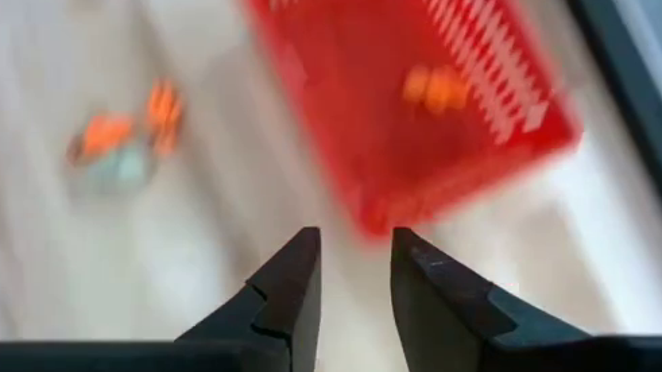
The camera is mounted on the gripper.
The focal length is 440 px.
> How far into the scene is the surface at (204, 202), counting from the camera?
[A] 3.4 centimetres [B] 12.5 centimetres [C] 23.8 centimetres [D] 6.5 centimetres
C
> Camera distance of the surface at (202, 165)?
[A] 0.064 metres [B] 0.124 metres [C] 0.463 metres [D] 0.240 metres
D
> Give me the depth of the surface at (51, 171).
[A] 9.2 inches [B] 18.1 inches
A
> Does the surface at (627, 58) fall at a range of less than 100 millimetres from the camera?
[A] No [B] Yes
A
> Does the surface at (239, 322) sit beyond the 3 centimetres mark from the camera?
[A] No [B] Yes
B
